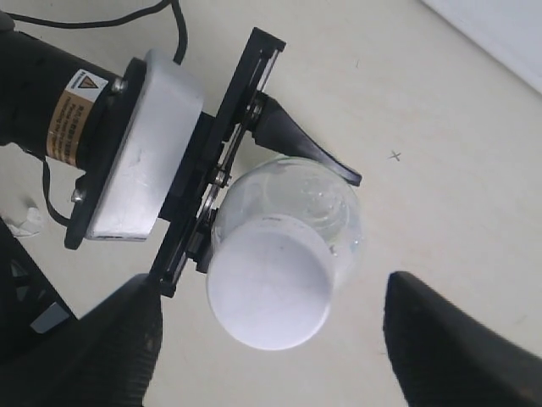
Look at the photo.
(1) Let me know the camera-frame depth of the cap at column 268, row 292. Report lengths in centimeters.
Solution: around 12.7 cm
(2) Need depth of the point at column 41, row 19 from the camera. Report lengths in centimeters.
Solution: around 42.9 cm
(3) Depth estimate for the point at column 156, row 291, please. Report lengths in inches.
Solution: around 4.5 in
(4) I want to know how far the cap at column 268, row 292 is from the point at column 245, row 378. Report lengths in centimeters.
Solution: around 27.4 cm
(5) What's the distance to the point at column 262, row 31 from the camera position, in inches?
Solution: around 8.9 in
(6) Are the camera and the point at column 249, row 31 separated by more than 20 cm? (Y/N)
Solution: Y
